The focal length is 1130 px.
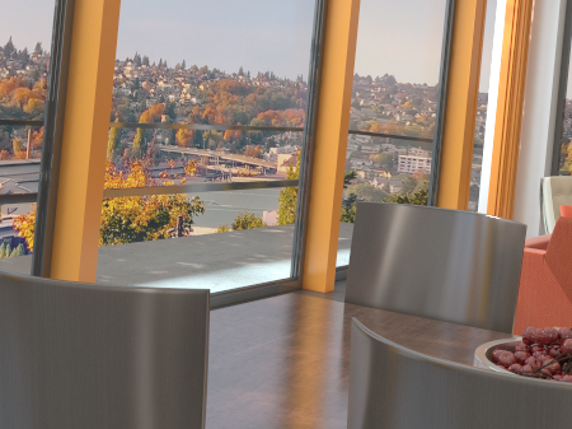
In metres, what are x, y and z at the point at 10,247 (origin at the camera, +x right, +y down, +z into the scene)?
(-1.17, 0.13, 5.02)

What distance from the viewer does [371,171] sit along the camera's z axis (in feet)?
25.5

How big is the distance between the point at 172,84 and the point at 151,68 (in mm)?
186

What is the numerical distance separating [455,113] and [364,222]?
578 centimetres

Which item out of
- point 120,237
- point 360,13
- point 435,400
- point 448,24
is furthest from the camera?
point 448,24

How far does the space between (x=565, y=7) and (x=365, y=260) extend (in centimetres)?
720

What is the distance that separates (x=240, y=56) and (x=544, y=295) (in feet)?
7.64

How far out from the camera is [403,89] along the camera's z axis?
8032mm

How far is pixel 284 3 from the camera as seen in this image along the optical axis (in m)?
6.55

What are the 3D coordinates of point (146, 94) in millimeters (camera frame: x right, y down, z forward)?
(-684, -592, 5631)

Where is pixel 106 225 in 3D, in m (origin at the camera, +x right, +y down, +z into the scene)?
(-0.85, 0.05, 5.52)

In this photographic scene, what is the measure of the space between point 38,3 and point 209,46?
4.12 ft

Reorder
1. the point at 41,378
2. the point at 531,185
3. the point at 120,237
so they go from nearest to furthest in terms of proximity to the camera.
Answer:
the point at 41,378 < the point at 120,237 < the point at 531,185

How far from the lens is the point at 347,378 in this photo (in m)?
2.18

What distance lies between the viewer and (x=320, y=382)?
213cm

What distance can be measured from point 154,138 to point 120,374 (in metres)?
4.22

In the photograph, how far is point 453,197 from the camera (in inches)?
341

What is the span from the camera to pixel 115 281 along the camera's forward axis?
5643 mm

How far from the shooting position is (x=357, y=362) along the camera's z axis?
1423 mm

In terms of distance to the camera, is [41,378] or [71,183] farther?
[71,183]

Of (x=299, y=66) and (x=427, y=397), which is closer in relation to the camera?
(x=427, y=397)

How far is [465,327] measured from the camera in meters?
2.73

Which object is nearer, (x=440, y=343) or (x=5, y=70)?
(x=440, y=343)
